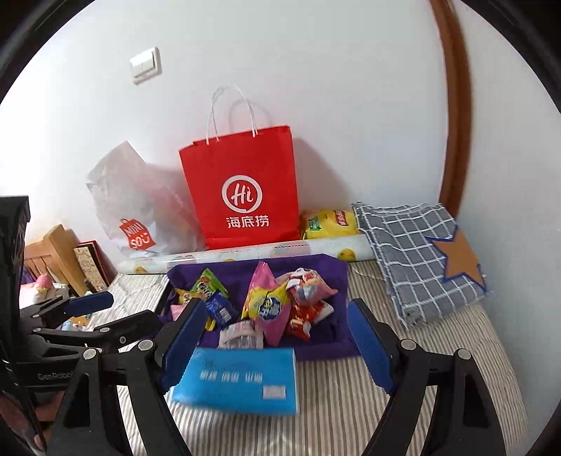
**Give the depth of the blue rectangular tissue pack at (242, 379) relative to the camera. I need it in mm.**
215 millimeters

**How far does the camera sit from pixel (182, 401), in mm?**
190 millimeters

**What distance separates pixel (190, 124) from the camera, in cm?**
44.3 centimeters

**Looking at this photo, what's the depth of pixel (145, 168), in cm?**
40.5 centimeters

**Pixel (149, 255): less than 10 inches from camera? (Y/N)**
N

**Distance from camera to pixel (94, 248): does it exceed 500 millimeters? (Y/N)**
Y

